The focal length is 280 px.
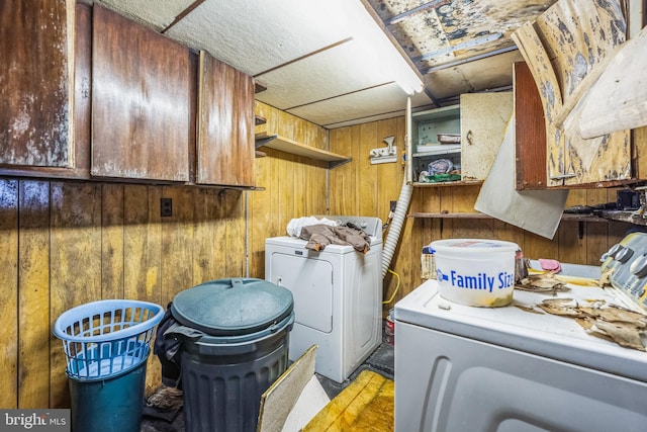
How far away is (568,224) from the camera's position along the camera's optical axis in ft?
6.74

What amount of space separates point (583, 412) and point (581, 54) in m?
1.10

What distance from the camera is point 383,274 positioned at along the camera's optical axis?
266cm

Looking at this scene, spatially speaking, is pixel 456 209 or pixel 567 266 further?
pixel 456 209

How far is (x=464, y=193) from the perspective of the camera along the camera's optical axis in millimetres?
2516

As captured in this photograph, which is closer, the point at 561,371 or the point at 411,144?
the point at 561,371

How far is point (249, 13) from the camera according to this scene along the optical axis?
4.50 feet

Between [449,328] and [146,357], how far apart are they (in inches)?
59.8

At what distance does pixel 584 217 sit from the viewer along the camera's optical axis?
1.74 metres

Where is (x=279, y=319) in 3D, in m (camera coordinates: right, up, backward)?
(-0.22, -0.52, -1.40)

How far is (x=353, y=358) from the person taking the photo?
7.07 feet

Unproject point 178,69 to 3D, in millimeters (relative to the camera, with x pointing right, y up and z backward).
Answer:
(-816, 825, -1558)

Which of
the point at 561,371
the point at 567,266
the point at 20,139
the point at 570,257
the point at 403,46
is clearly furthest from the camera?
the point at 570,257

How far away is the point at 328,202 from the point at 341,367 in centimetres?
183

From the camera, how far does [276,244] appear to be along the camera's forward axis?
233cm

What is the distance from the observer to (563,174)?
115 cm

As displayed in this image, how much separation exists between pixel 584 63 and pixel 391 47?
86 cm

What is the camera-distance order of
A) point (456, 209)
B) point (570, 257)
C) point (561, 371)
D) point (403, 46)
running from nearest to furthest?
point (561, 371)
point (403, 46)
point (570, 257)
point (456, 209)

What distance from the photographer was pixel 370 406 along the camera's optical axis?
5.06ft

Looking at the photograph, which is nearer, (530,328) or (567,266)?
(530,328)

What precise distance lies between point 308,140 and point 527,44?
2083 mm

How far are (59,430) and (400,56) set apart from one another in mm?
2684

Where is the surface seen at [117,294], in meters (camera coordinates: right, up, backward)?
(-1.23, -0.47, -1.66)
